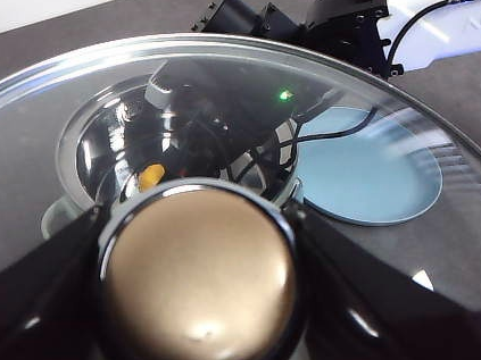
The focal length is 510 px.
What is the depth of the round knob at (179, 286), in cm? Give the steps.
Real span: about 3.8 cm
Endpoints: (104, 294), (293, 274)
Apparent span = sqrt((293 - 104)^2 + (294 - 274)^2) = 190 px
Distance = focal length * real span / apparent span = 510 * 3.8 / 190 = 10.2 cm
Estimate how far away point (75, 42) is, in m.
0.875
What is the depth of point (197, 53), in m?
0.237
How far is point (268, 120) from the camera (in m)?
0.262
